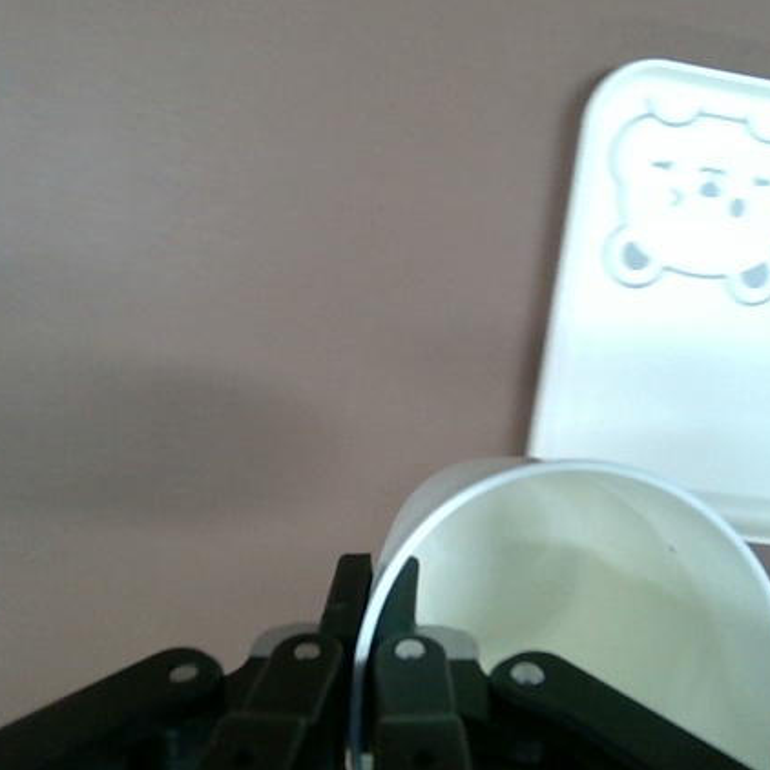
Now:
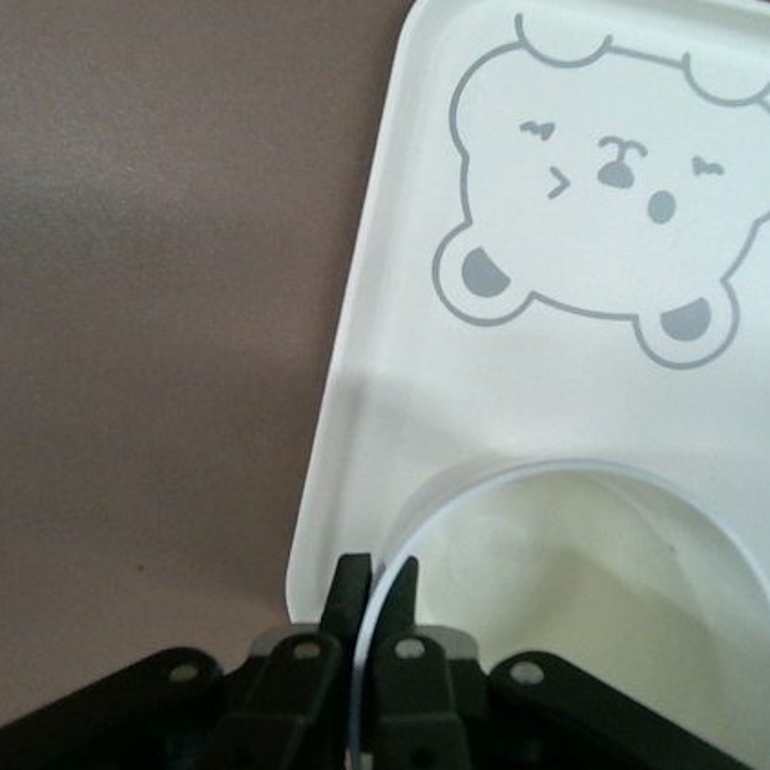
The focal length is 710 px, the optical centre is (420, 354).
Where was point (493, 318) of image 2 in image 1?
[642, 283]
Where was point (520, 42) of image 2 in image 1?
[649, 113]
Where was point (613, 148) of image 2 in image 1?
[707, 174]
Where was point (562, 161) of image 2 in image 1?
[678, 184]
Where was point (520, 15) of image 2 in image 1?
[649, 97]
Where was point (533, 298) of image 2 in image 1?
[665, 269]
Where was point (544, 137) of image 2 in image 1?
[666, 170]
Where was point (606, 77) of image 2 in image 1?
[700, 131]
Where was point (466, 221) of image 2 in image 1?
[622, 224]
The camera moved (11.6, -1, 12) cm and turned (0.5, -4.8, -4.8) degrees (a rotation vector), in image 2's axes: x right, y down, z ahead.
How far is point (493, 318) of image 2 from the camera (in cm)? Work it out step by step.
Same point in image 1: (642, 283)
Lens distortion: small
Corrected for the turn = (642, 283) rotated by (-0.5, 4.8, 4.8) degrees = (714, 309)
Shift in x = 714 − 493 = 221 px
Pixels from centre = 714 − 420 = 294 px
Depth = (focal length × move right − pixels from centre × move ahead) / shift = (710 × 11.6 − 294 × 12) / 221 = (8236 − 3528) / 221 = 4708 / 221 = 21.3 cm
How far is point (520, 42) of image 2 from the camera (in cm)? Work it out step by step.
Same point in image 1: (649, 113)
Lens distortion: small
Corrected for the turn = (649, 113) rotated by (-0.5, 4.8, 4.8) degrees = (736, 135)
Shift in x = 736 − 520 = 216 px
Pixels from centre = 736 − 420 = 316 px
Depth = (focal length × move right − pixels from centre × move ahead) / shift = (710 × 11.6 − 316 × 12) / 216 = (8236 − 3792) / 216 = 4444 / 216 = 20.6 cm
